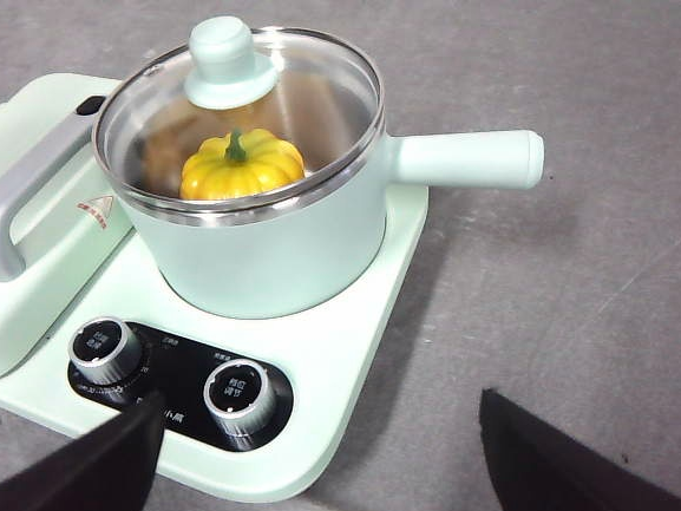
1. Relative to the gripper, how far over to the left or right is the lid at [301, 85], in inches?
Close to 0.4 inches to the left.
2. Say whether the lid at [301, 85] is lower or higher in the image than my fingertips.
The lid at [301, 85] is higher in the image.
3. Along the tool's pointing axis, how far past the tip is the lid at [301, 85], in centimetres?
23.2 centimetres.
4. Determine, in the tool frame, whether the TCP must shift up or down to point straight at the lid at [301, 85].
The gripper should go up.
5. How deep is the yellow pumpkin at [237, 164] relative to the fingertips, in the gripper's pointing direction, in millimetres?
Roughly 214 millimetres ahead of the tips.
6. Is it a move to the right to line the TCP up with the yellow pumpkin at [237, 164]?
no
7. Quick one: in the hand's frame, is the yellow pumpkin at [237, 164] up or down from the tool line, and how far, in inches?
It's 0.9 inches up.
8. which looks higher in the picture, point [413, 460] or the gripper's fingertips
The gripper's fingertips are higher in the picture.
